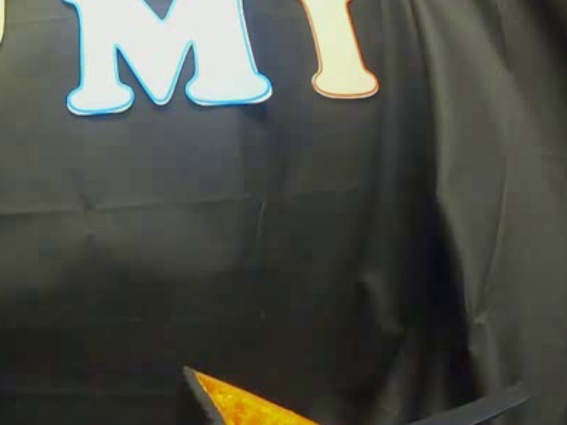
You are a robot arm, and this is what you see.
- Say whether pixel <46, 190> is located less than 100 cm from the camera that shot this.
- yep
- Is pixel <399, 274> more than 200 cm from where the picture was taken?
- nope
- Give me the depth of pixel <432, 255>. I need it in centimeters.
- 94.0 cm
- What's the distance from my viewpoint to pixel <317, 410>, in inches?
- 39.3 in
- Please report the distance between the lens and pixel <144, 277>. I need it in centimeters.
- 76.5 cm
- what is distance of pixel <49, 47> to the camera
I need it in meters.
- 0.689 m
